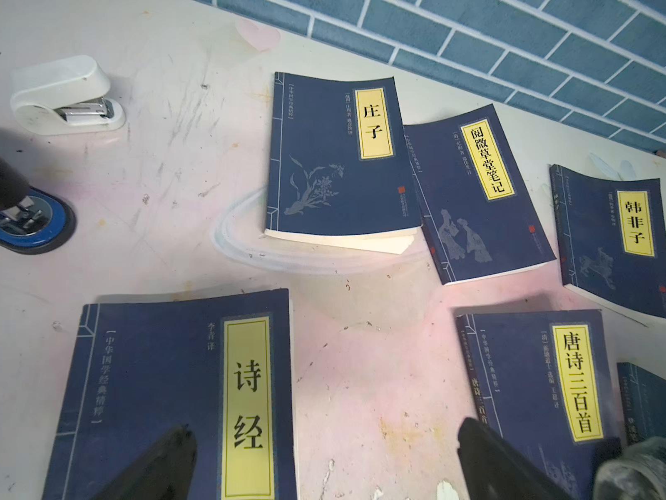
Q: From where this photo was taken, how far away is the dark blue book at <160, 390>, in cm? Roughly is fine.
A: 16 centimeters
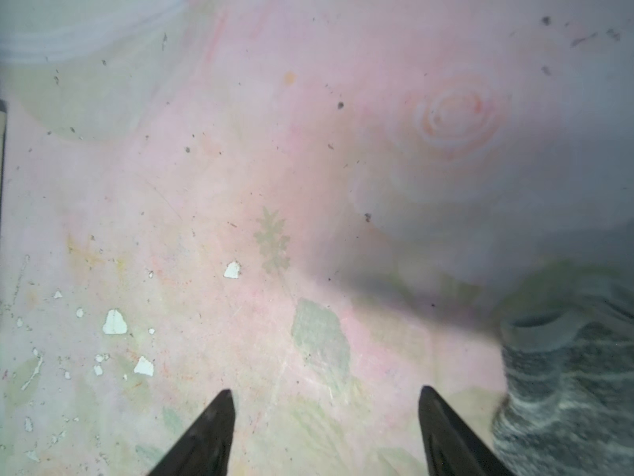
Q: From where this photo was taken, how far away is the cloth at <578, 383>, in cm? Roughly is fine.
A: 12 centimeters
